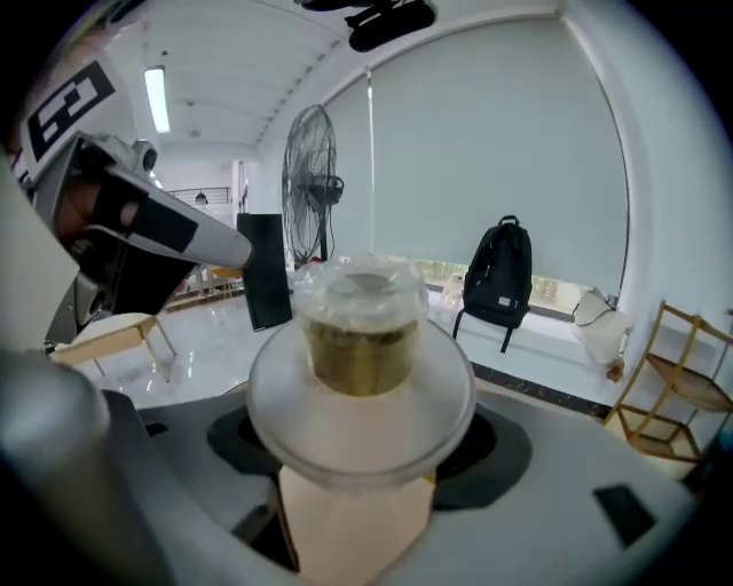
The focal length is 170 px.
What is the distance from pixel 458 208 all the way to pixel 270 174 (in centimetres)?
282.5

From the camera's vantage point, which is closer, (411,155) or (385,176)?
(411,155)

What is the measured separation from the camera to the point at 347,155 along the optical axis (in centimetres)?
133.1

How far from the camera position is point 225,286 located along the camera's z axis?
7.576 feet

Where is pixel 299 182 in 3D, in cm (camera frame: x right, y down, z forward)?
(-33.2, -55.9, 73.6)

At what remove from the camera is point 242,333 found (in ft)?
4.333

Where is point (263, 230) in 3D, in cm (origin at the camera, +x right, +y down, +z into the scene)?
(-81.8, -51.7, 121.6)

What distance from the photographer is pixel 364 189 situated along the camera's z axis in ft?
4.271

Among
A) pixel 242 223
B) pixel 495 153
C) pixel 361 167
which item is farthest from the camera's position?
pixel 361 167

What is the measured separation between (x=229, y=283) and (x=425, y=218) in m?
2.941

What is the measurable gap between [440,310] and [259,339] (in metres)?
1.358

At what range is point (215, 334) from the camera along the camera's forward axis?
1.273 metres

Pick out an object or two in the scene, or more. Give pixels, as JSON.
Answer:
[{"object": "small container", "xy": [357, 345]}]

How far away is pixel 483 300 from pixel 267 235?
5.047 ft

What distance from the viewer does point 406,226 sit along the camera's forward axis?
1.138 meters

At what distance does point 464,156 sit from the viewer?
29.57 inches

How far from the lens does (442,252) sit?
1004mm

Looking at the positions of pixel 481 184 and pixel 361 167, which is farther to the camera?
pixel 361 167
